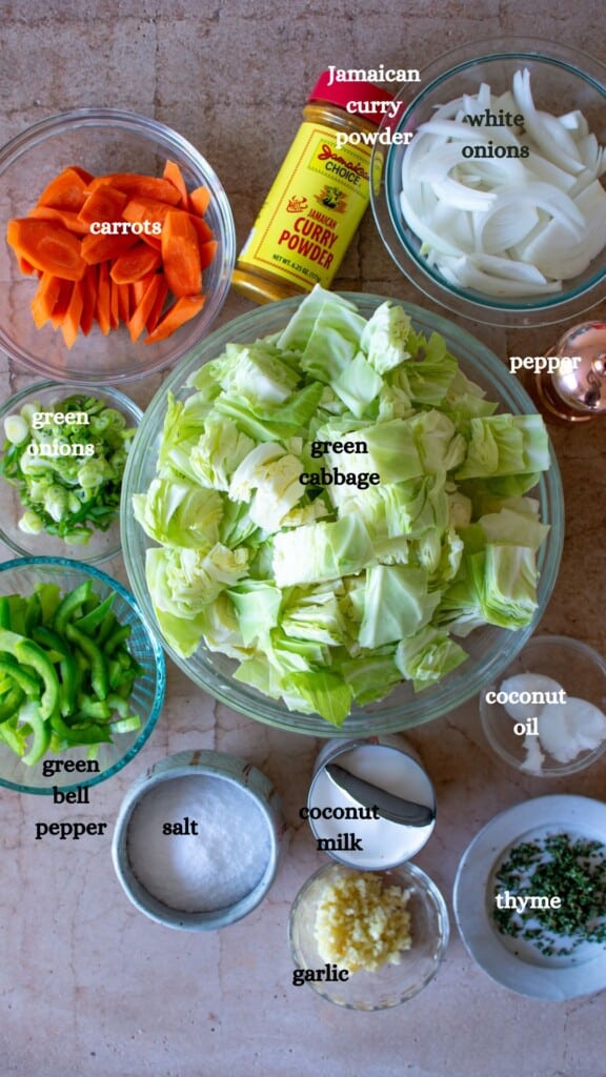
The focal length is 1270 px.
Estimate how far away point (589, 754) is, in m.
0.770
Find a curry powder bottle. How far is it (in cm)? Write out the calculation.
Location: (314, 194)
Endpoints: (266, 302), (363, 82)
Apparent size = √((363 − 266)² + (302 − 82)²) = 240 px
Real size ≈ 13.7 cm
Distance = focal length × real size / apparent size = 1270 × 13.7 / 240 = 72.5 cm
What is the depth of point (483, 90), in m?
0.718
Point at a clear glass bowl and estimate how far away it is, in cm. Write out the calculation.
Location: (402, 697)
Endpoints: (211, 334), (455, 707)
Apparent size = √((455 − 211)² + (707 − 334)²) = 446 px
Real size ≈ 24.4 cm
Distance = focal length × real size / apparent size = 1270 × 24.4 / 446 = 69.5 cm
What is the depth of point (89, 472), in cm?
73.3
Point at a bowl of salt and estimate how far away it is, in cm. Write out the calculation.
Location: (199, 841)
Endpoints: (164, 926), (235, 757)
Apparent size = √((235 − 164)² + (926 − 757)²) = 183 px
Real size ≈ 10.9 cm
Distance = focal length × real size / apparent size = 1270 × 10.9 / 183 = 75.6 cm
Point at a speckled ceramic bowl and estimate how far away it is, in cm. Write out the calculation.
Location: (207, 776)
Endpoints: (164, 926), (233, 755)
Apparent size = √((233 − 164)² + (926 − 755)²) = 184 px
Real size ≈ 10.8 cm
Distance = focal length × real size / apparent size = 1270 × 10.8 / 184 = 74.5 cm
